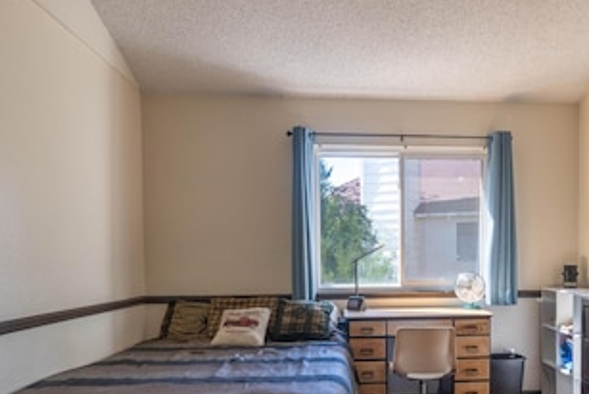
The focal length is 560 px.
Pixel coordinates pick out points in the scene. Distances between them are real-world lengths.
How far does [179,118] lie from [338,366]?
99.1 inches

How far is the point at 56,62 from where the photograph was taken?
3.40m

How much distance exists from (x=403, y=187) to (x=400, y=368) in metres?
1.68

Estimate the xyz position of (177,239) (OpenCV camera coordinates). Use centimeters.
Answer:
(-89, 36, 464)

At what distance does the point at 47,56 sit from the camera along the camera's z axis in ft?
10.8

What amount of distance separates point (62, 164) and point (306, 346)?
1.77m

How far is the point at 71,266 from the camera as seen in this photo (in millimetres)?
3428

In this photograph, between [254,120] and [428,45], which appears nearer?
[428,45]

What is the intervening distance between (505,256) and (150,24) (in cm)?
300

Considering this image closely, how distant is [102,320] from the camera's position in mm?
3745

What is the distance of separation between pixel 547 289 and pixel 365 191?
170 centimetres

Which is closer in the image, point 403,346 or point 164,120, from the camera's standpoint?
point 403,346

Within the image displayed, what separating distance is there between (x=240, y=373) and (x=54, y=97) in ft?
5.83

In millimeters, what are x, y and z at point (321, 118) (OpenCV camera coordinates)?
(250, -609, 4664)

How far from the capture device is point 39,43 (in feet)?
10.6

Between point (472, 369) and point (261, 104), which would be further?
point (261, 104)

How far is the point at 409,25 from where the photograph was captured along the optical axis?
380 cm

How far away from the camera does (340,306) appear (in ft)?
14.7

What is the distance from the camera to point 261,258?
4556 mm

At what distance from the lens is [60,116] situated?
341cm

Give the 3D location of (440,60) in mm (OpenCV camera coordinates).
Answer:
(1076, -970, 4090)
